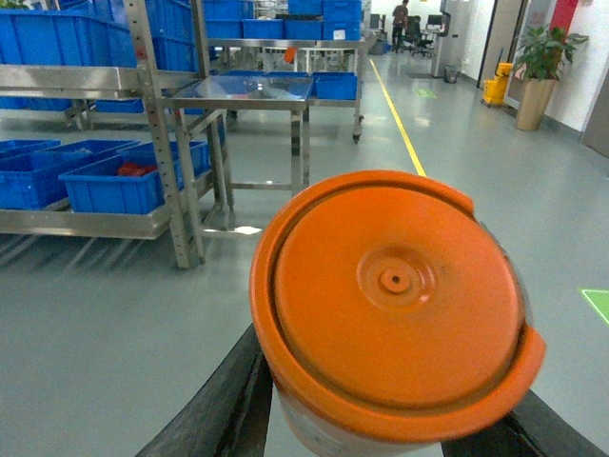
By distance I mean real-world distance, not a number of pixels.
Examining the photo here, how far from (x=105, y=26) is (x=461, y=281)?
159.0 centimetres

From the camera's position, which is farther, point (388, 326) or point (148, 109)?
point (148, 109)

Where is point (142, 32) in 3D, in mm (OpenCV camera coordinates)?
(-569, -689, 1275)

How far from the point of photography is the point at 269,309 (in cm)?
6.5

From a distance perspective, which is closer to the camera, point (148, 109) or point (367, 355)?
point (367, 355)

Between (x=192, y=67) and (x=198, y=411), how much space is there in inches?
85.32

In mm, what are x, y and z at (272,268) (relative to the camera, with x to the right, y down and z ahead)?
(-7, 5, 67)

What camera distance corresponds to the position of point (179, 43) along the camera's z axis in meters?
1.773

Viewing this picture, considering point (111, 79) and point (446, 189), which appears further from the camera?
point (111, 79)

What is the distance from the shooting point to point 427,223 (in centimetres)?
6.8

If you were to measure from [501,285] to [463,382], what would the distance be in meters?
0.018

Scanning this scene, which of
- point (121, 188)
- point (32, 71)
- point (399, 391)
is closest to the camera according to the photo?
point (399, 391)

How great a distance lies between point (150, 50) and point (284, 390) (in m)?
1.534

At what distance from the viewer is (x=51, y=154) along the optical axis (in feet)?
6.228

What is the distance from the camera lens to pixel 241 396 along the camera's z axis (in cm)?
6.7

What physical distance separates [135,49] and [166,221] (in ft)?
2.177

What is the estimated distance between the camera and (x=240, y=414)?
6.5cm

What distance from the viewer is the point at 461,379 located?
6.2 cm

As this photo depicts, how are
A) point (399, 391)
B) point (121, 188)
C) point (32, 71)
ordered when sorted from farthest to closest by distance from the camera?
point (121, 188)
point (32, 71)
point (399, 391)

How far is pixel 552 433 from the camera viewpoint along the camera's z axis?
6.2 cm

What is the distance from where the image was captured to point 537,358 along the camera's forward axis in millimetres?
64

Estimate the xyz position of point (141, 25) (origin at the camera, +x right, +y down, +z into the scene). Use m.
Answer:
(-0.568, -0.709, 1.265)

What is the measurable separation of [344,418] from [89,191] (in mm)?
1706
